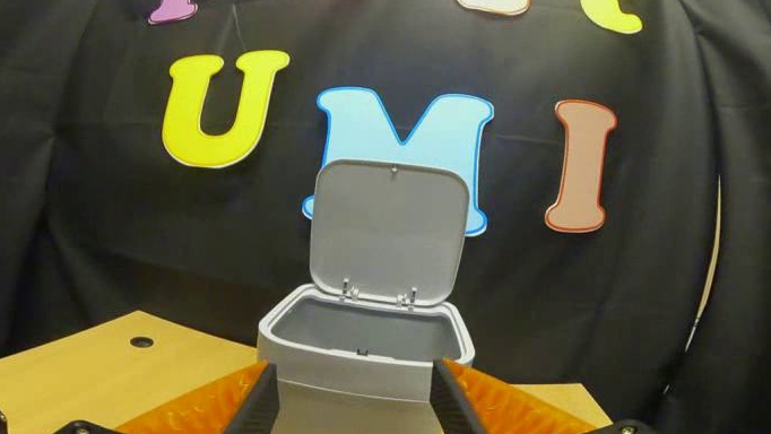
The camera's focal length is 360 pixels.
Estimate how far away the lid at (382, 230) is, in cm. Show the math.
Actual span ≈ 18.2 cm
Edges: (312, 223), (464, 240)
Span in pixels = √((464 - 312)² + (240 - 223)²) = 153 px
Distance = focal length · actual span / span in pixels = 360 · 18.2 / 153 = 42.8 cm
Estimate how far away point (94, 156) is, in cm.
74.8
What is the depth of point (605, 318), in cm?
61.2
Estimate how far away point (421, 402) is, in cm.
25.3
